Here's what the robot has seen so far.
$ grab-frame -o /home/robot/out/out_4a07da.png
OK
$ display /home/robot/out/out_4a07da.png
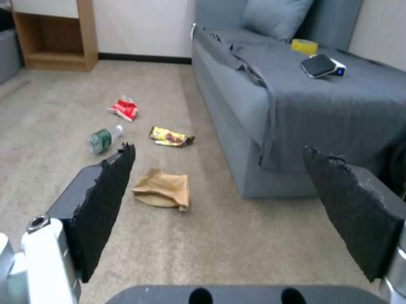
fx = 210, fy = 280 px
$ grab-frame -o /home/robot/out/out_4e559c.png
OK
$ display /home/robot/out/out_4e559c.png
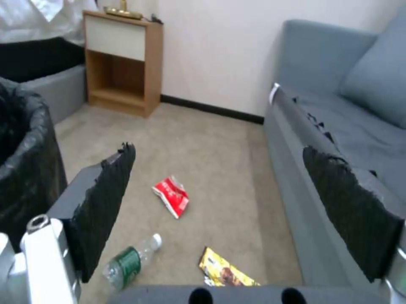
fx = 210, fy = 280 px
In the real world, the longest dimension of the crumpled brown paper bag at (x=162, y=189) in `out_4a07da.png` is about 177mm.
